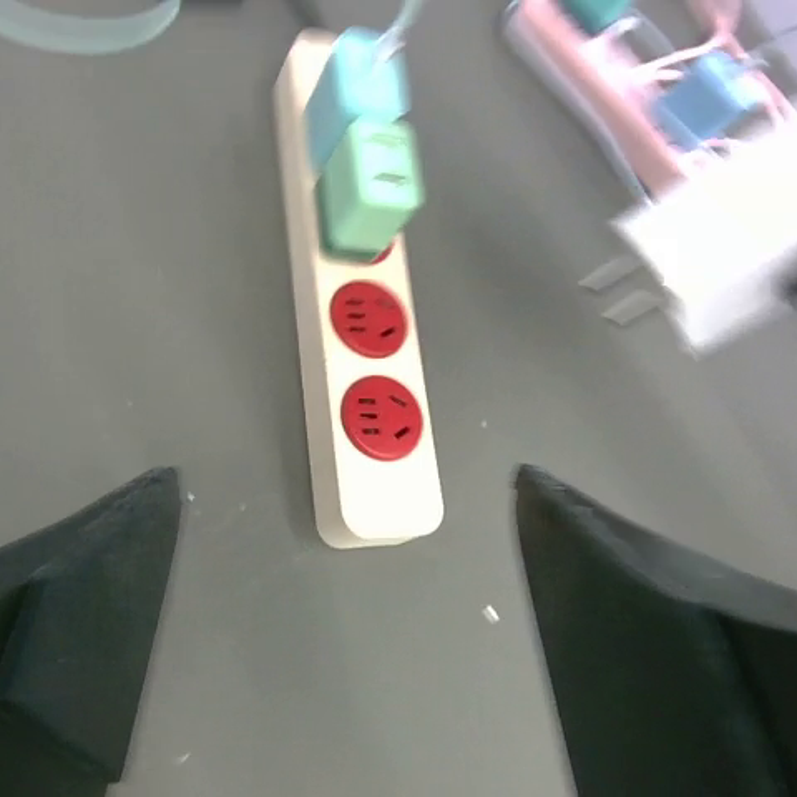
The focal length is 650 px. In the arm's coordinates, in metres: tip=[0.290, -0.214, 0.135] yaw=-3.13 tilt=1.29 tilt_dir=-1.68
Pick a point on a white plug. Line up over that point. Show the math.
White plug: pixel (739, 228)
Spot straight below the gripper: (228, 557)
Offset right in the image ~ 0.088 m
Offset up in the image ~ 0.063 m
Image right, in the arm's axes = (cos(yaw), sin(yaw)) = (cos(-3.13), sin(-3.13)) = (-1.000, -0.012)
Image up, in the arm's axes = (-sin(yaw), cos(yaw)) = (0.012, -1.000)
Move = offset right * image right + offset up * image up = 0.088 * (-1.000, -0.012) + 0.063 * (0.012, -1.000) = (-0.087, -0.064) m
New position = tip + move = (0.290, -0.214) + (-0.087, -0.064) = (0.203, -0.278) m
Length of the move = sqrt((-0.087)**2 + (-0.064)**2) = 0.108 m
Lined up already (within 0.02 m)? 0.108 >= 0.02, so no
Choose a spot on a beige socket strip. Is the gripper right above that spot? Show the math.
Beige socket strip: pixel (371, 502)
Spot straight below the gripper: (228, 557)
Offset right in the image ~ 0.047 m
Offset up in the image ~ 0.020 m
Image right, in the arm's axes = (cos(yaw), sin(yaw)) = (cos(-3.13), sin(-3.13)) = (-1.000, -0.012)
Image up, in the arm's axes = (-sin(yaw), cos(yaw)) = (0.012, -1.000)
Move = offset right * image right + offset up * image up = 0.047 * (-1.000, -0.012) + 0.020 * (0.012, -1.000) = (-0.047, -0.021) m
New position = tip + move = (0.290, -0.214) + (-0.047, -0.021) = (0.243, -0.235) m
Length of the move = sqrt((-0.047)**2 + (-0.021)**2) = 0.051 m
Lined up (within 0.02 m)? 0.051 >= 0.02, so no
